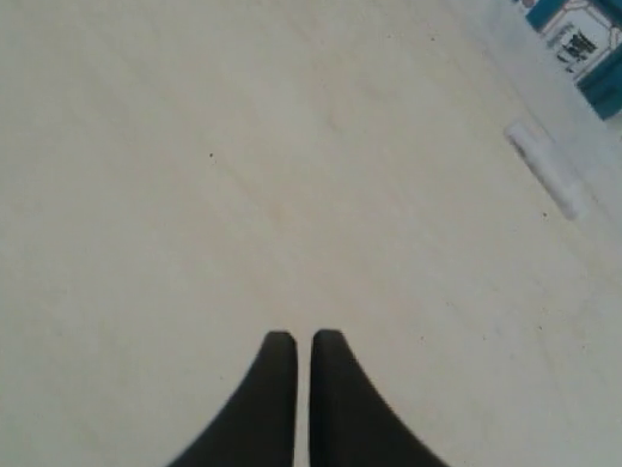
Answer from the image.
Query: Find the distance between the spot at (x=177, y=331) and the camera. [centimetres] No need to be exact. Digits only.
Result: 33
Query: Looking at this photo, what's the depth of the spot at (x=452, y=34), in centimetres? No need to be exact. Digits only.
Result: 31
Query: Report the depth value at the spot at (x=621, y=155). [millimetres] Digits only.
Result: 300
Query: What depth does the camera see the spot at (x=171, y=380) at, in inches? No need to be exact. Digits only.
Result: 13
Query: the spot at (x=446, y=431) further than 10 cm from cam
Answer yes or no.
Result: yes
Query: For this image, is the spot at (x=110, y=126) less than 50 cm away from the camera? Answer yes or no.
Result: yes
